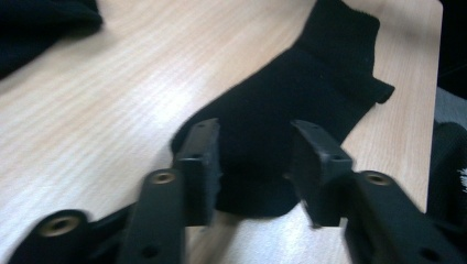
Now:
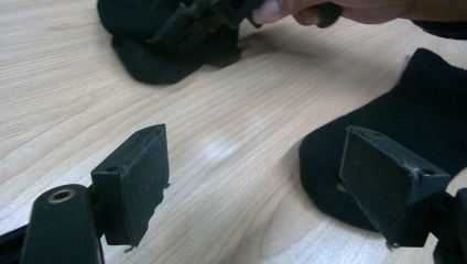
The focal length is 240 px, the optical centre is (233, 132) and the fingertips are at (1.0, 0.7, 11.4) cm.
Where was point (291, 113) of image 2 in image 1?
[174, 92]
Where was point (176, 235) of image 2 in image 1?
out of view
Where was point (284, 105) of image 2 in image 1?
[165, 83]
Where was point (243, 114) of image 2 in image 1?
[111, 105]
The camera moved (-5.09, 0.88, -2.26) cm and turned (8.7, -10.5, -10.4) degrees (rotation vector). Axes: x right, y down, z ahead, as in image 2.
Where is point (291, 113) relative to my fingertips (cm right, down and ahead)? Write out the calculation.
In image 1: (174, 92)
Lens distortion: small
With the camera's turn undone = (174, 92) rotated by (-8.7, 10.5, 10.4) degrees = (224, 124)
Disparity in x = 224 - 291 = -67 px
Pixels from centre = 224 - 233 = -9 px
Depth = (focal length * move right - pixels from centre * move ahead) / disparity = (240 * (-5.09) - (-9) * (-2.26)) / (-67) = (-1221.6 - 20.34) / (-67) = -1241.94 / (-67) = 18.5 cm
Right of the camera = (x - centre x) * depth / focal length = (291 - 233) * 18.5 / 240 = 4.5 cm
Down from the camera = (y - centre y) * depth / focal length = (113 - 132) * 18.5 / 240 = -1.5 cm
From the fingertips = (right, down, depth) - fingertips = (4.5, -1.5, 18.5) - (1.0, 0.7, 11.4) = (3.5, -2.2, 7.1) cm
Would the fingertips close on that exact spot? no
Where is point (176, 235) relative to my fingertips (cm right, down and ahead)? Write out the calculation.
In image 1: out of view, so can't triangulate
Depth by eye ≈ 11.6 cm
Right of the camera = (x - centre x) * depth / focal length = (176 - 233) * 11.6 / 240 = -2.8 cm
Down from the camera = (y - centre y) * depth / focal length = (235 - 132) * 11.6 / 240 = 5.0 cm
From the fingertips = (right, down, depth) - fingertips = (-2.8, 5.0, 11.6) - (1.0, 0.7, 11.4) = (-3.8, 4.3, 0.2) cm
Would the fingertips close on that exact spot? no
